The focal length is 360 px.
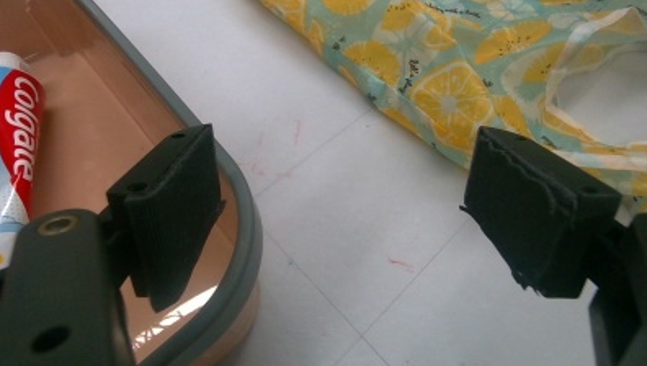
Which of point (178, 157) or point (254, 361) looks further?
point (254, 361)

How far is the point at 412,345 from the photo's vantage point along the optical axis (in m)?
0.17

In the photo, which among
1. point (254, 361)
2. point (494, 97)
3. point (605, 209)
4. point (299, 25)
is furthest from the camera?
point (299, 25)

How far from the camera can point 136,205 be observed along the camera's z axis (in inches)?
2.76

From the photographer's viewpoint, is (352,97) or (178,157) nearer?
(178,157)

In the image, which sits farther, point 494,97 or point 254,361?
point 494,97

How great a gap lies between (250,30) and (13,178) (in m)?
0.18

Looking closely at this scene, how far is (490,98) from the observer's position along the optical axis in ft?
0.68

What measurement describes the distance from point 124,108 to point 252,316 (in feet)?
0.51

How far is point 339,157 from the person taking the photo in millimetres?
219

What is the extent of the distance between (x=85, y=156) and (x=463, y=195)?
0.23 metres

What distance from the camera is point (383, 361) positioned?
163mm

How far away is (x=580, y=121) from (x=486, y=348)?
170mm

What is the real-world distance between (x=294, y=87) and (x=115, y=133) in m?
0.12

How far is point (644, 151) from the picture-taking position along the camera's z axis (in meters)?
0.22

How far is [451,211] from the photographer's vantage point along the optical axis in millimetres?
203

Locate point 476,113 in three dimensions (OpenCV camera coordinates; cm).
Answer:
(8.7, -4.0, 20.3)

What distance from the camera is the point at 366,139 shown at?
0.23m

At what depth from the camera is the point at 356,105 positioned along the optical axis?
0.24 m

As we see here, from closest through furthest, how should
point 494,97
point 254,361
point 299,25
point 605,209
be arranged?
point 605,209 → point 254,361 → point 494,97 → point 299,25

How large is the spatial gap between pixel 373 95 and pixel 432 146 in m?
0.05

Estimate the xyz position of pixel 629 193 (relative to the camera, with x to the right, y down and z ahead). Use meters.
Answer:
(0.176, 0.006, 0.204)

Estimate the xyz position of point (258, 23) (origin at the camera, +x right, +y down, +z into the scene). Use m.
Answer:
(-0.051, -0.126, 0.279)
